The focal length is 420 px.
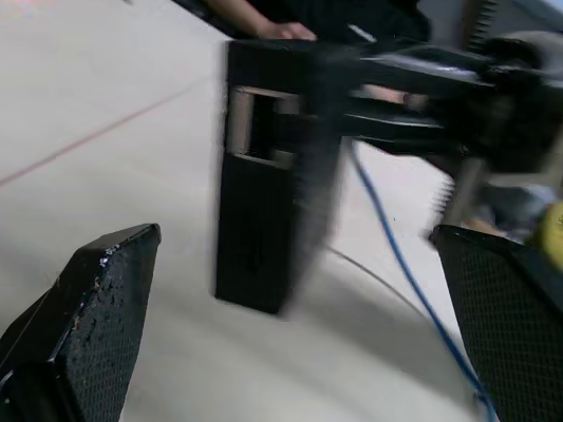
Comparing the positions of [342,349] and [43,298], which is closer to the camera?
[43,298]

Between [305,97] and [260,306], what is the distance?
5.3 cm

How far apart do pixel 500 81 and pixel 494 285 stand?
80mm

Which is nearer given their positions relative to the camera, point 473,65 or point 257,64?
point 257,64

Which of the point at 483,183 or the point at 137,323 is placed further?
the point at 483,183

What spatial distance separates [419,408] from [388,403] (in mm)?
25

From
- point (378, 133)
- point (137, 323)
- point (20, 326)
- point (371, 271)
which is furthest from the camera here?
point (371, 271)

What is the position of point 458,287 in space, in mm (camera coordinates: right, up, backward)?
(38, -16, -91)

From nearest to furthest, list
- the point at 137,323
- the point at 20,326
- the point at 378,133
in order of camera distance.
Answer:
1. the point at 20,326
2. the point at 137,323
3. the point at 378,133

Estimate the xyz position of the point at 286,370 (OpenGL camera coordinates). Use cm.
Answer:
(0.3, -8.4, -21.9)

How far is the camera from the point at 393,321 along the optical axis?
0.308m

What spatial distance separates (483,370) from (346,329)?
197 millimetres

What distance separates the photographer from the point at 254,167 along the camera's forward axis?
0.092 meters

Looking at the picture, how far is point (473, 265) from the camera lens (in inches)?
3.34

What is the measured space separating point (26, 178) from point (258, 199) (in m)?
0.189

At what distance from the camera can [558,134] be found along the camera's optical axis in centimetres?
13.2

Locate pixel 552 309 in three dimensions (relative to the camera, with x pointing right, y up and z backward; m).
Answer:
(0.041, -0.015, -0.065)

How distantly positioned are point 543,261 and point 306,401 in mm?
166

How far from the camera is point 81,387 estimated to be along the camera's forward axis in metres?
0.060

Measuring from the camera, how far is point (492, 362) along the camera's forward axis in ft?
0.257

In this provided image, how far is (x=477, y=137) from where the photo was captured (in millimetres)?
137

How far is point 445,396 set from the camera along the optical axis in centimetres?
27.6

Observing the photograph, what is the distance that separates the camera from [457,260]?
9.1 cm
